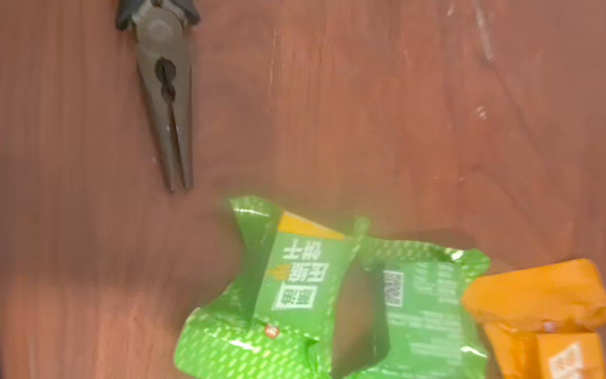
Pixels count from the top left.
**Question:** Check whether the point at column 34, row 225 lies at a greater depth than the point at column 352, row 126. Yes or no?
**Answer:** no

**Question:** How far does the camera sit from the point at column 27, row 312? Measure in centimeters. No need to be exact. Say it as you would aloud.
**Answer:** nineteen centimetres

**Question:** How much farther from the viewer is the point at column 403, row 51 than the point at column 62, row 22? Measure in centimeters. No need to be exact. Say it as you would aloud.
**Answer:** five centimetres

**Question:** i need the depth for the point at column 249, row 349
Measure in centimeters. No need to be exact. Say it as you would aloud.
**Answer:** twenty centimetres

